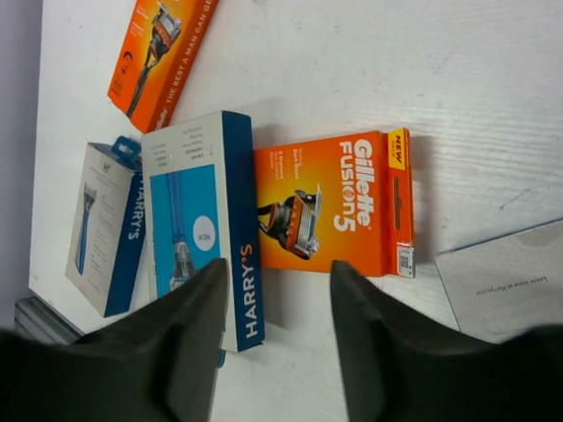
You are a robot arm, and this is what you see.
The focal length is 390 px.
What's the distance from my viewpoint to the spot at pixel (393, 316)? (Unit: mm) 86
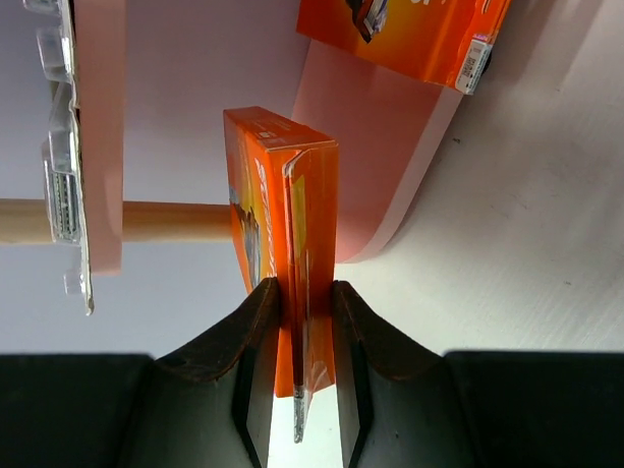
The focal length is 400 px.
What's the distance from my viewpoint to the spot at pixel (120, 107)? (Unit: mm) 152
